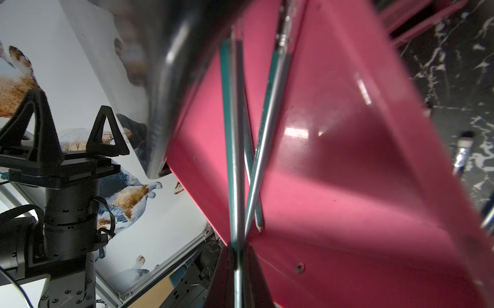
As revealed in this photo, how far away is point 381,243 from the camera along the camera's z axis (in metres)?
0.08

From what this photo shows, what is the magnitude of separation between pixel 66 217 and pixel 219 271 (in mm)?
268

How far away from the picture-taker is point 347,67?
0.179 ft

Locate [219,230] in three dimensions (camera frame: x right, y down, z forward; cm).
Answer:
(-2.1, 6.9, 17.3)

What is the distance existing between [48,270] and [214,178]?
0.850 ft

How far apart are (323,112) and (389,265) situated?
3.16 inches

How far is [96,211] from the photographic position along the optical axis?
0.835 feet

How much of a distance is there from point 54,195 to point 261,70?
288 millimetres

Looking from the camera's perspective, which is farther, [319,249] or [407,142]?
[319,249]

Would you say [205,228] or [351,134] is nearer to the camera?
[351,134]

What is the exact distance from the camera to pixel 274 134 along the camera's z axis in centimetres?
9.3

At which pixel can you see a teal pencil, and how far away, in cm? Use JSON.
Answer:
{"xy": [270, 106], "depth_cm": 7.8}

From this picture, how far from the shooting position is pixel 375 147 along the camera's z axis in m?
0.06

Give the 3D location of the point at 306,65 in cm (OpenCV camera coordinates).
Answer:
(2.4, -3.1, 6.3)

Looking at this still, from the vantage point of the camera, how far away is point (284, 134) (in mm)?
89

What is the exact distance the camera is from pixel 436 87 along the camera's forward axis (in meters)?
0.13

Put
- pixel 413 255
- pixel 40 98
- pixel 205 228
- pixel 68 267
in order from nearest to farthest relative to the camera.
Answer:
pixel 413 255, pixel 40 98, pixel 68 267, pixel 205 228

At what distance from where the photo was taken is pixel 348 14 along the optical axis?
0.156 feet
